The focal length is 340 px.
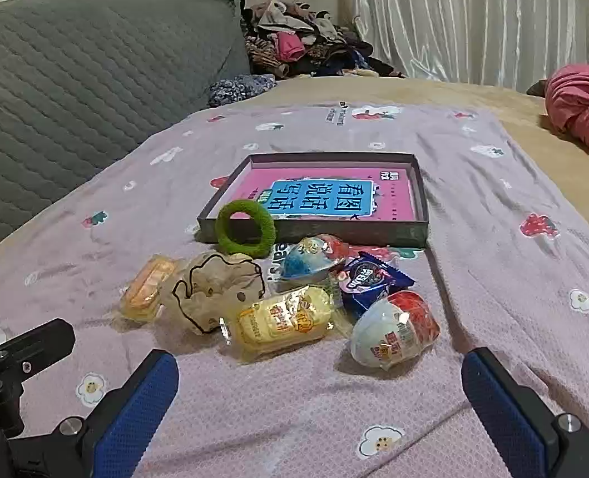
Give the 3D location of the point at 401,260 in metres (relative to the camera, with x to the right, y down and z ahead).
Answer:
(0.120, 0.023, 0.371)

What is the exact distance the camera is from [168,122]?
1.117 meters

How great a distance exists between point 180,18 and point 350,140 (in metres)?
1.061

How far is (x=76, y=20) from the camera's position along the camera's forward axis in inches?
26.68

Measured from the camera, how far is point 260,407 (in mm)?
229

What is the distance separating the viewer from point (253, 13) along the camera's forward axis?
1.917 meters

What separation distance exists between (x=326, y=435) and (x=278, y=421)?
0.035 m

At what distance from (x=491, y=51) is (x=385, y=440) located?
2889mm

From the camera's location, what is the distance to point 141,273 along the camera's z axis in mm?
358

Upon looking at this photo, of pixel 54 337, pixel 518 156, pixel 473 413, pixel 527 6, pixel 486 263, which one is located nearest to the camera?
pixel 54 337

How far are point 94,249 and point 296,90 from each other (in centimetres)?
119.1

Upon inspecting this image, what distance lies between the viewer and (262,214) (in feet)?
1.340

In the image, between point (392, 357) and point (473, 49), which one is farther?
point (473, 49)

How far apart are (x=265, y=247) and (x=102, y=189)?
17.96 inches

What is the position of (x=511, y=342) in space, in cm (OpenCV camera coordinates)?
(18.6, 8.8, 24.2)

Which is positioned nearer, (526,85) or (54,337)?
(54,337)

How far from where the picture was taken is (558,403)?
7.23 inches

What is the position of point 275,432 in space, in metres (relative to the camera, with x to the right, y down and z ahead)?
(-0.016, 0.135, 0.211)

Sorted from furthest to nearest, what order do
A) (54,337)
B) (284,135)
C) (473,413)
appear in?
(284,135)
(473,413)
(54,337)

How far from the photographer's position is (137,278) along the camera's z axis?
0.351 meters

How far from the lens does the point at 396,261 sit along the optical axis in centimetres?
36.7

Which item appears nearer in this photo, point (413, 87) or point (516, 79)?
point (413, 87)

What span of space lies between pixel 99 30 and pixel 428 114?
1.015m
